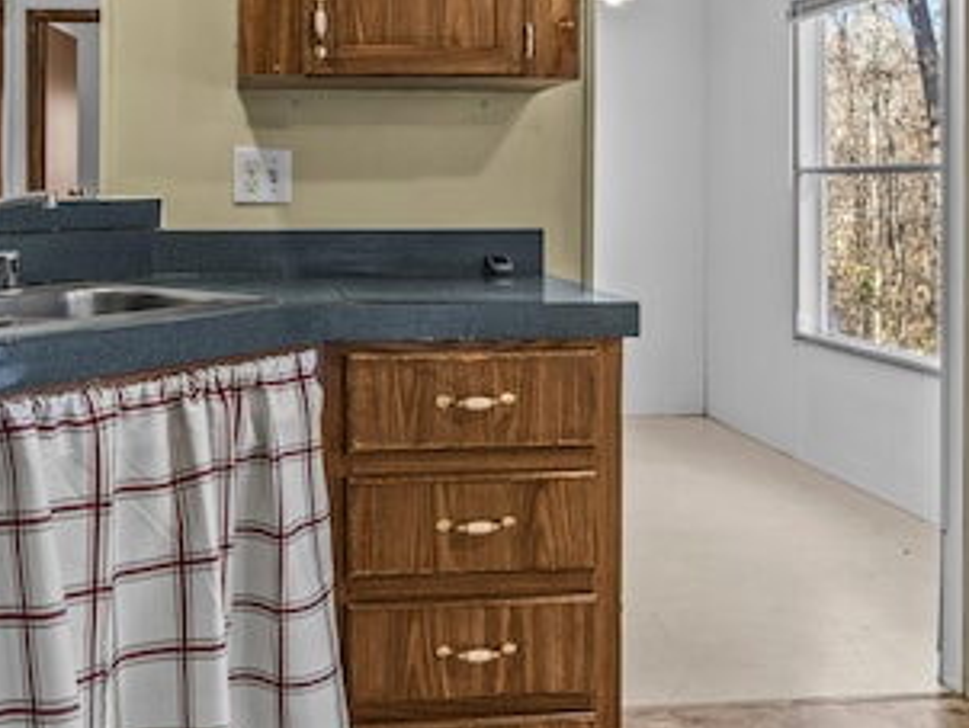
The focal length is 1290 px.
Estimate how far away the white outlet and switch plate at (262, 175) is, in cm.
261.9
